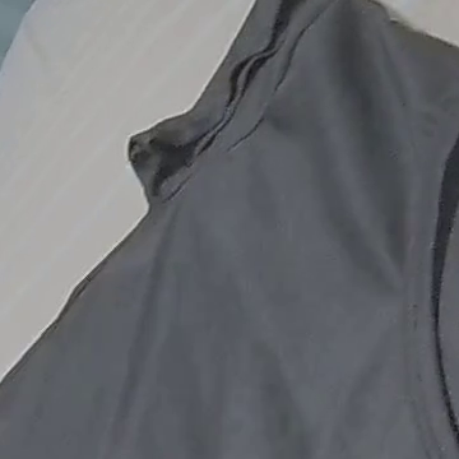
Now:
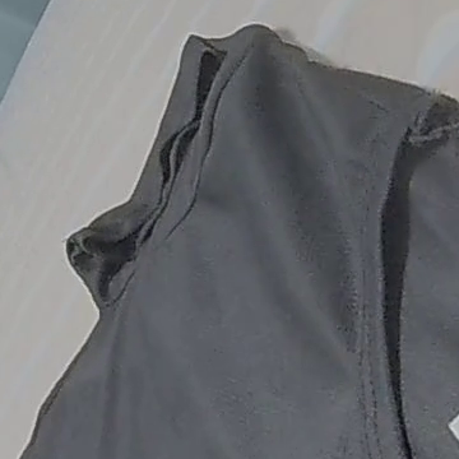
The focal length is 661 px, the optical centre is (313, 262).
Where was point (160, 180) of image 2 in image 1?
[225, 97]
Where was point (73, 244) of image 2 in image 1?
[135, 143]
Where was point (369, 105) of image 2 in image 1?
[446, 70]
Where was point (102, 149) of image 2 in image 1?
[159, 59]
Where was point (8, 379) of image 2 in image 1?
[31, 261]
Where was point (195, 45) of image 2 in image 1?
out of view
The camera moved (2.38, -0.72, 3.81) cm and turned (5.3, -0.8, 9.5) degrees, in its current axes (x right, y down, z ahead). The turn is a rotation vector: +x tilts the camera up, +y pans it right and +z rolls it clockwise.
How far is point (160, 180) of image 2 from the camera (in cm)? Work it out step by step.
Same point in image 1: (225, 97)
Lens distortion: small
Corrected for the turn = (225, 97) rotated by (-5.3, 0.8, -9.5) degrees = (215, 176)
Disparity in x = 215 - 160 = 55 px
Pixels from centre = 215 - 313 = -98 px
Depth = (focal length * move right - pixels from centre * move ahead) / disparity = (661 * 2.38 - (-98) * 3.81) / 55 = (1573.18 - (-373.38)) / 55 = 1946.56 / 55 = 35.4 cm
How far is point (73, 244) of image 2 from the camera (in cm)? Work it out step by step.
Same point in image 1: (135, 143)
Lens distortion: too large to triangulate
Depth ≈ 36.1 cm
